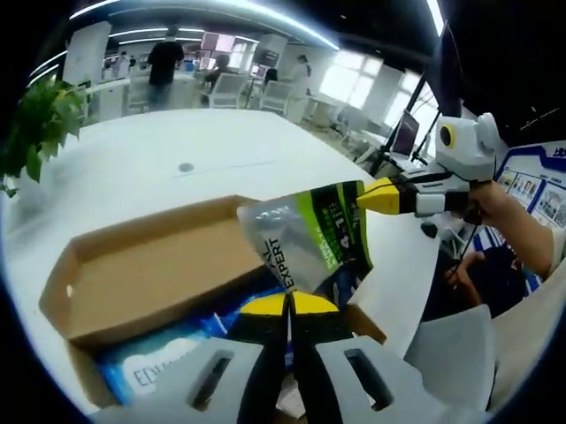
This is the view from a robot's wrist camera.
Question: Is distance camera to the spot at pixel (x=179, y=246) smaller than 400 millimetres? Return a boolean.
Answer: true

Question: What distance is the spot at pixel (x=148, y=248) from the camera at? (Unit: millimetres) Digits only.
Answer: 205

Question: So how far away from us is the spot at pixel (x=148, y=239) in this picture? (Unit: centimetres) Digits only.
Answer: 21.3

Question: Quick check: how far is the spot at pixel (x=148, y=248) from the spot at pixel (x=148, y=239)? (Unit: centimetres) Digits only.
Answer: 1.6

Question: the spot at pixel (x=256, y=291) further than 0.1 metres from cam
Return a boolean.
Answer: true

